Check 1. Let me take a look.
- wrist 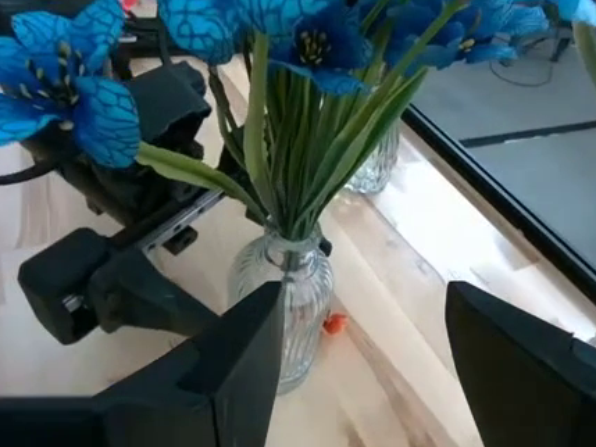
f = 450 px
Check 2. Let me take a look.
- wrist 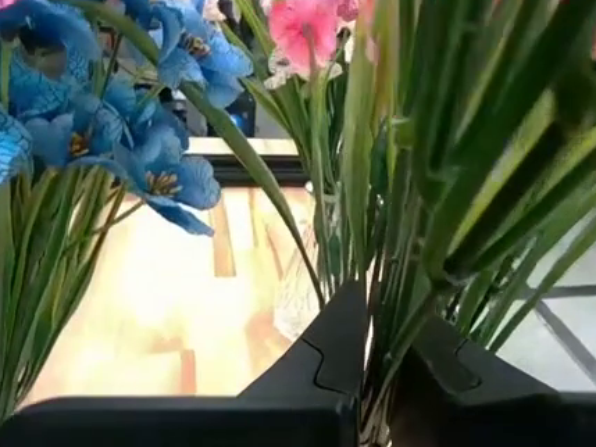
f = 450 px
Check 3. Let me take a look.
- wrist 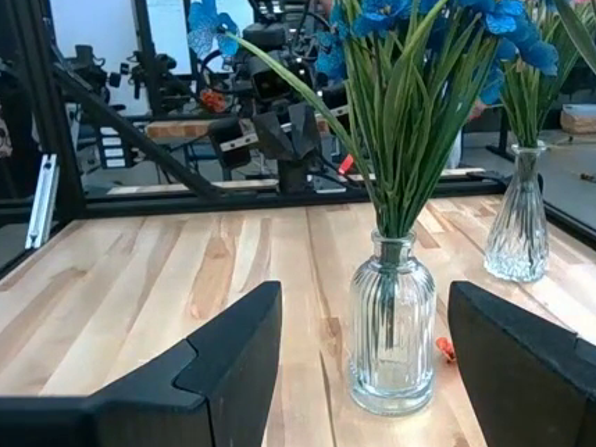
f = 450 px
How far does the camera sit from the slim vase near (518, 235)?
0.471 m
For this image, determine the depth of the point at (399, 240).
0.289 m
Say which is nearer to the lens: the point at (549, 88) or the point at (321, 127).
The point at (549, 88)
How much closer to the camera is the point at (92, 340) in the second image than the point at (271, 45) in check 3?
0.180 m
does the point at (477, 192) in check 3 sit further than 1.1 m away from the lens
No
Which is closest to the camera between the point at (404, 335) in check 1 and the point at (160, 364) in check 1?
The point at (160, 364) in check 1
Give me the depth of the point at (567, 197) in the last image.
3.185 m
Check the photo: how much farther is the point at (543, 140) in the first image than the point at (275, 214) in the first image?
2.263 m
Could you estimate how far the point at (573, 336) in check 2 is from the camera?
1.707 m
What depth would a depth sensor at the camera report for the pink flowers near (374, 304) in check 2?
0.091 m
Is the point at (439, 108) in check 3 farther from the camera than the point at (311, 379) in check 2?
Yes
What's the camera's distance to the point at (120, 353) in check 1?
0.307 m
